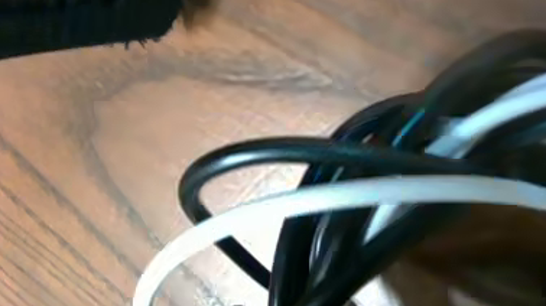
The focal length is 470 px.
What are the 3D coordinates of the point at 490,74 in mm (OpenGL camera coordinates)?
(43, 15, -92)

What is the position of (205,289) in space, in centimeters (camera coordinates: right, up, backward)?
(-2.0, -4.1, -13.9)

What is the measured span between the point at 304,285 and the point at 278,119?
0.164 ft

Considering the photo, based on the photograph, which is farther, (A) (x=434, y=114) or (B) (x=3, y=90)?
(B) (x=3, y=90)

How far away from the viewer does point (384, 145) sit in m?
0.083

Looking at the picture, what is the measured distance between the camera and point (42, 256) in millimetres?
171

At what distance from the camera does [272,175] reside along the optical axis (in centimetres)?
12.6

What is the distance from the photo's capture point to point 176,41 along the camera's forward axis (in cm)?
13.7

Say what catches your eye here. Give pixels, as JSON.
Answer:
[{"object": "black cord", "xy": [257, 156]}, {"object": "white cord", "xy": [400, 194]}]

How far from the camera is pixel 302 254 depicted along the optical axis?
88 millimetres

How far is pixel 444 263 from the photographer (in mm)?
108

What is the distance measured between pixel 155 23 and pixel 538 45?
0.087m

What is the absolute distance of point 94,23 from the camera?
0.110 metres

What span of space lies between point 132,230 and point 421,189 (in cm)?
10.5

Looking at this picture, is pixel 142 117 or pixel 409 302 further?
pixel 142 117

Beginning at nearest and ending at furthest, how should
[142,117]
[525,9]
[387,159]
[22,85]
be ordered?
[387,159], [525,9], [142,117], [22,85]

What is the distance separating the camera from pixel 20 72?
6.60 inches

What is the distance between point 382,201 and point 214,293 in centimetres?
8.1
